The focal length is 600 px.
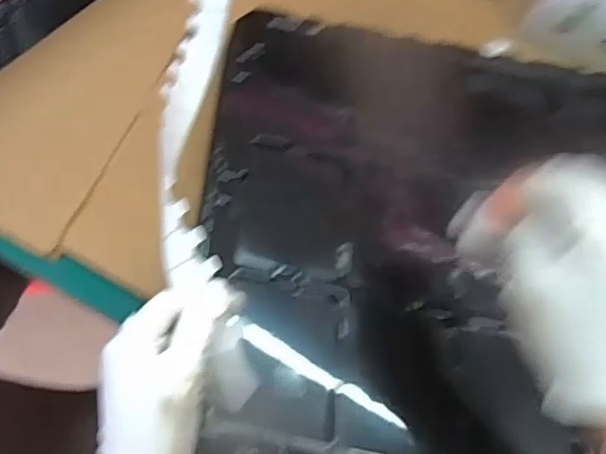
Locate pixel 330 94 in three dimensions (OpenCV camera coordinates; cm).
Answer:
(2.0, -11.0, 49.8)

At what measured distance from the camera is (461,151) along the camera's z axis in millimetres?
532

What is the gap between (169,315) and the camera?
36.4 centimetres

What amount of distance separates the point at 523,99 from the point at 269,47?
22.0 cm

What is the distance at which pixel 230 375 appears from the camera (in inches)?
14.89

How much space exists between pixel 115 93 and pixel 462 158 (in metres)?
0.30

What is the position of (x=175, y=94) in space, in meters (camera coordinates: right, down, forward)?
(-0.092, -0.096, 0.417)

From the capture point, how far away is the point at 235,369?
37.7 centimetres

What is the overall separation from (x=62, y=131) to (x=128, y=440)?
11.19 inches

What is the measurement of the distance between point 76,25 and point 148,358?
32.5 centimetres

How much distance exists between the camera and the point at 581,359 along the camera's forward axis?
34.3 cm

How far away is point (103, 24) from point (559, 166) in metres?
0.38

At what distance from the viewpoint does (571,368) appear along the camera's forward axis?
1.136ft

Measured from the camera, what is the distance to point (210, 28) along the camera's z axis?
0.42 metres

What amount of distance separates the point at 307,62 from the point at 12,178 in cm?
26.8

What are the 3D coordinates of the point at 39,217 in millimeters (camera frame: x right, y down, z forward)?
(-223, -7, 473)

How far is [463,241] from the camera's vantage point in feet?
1.22

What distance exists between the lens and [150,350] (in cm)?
35.4
